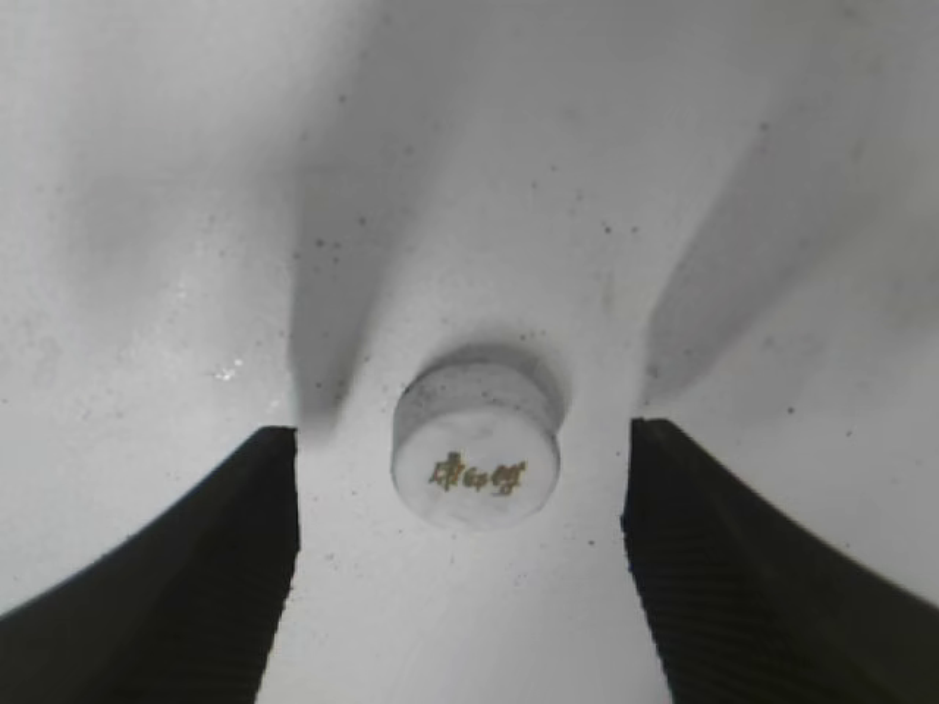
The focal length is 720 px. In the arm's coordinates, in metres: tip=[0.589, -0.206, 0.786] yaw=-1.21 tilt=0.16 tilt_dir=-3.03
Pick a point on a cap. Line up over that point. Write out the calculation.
Cap: at (476, 448)
Where the gripper would land: (466, 476)
Gap right in the image ~ 0.001 m
Gap up in the image ~ 0.008 m
Image right, in the arm's axes = (cos(yaw), sin(yaw)) = (cos(-1.21), sin(-1.21)) = (0.353, -0.936)
Image up, in the arm's axes = (-sin(yaw), cos(yaw)) = (0.936, 0.353)
Move = gap right * image right + gap up * image up = 0.001 * (0.353, -0.936) + 0.008 * (0.936, 0.353) = (0.008, 0.002) m
New position = tip + move = (0.589, -0.206) + (0.008, 0.002) = (0.597, -0.204) m
Length of the move = sqrt(0.008**2 + 0.002**2) = 0.008 m
Lined up already (within 0.02 m)? 0.008 < 0.02, so yes
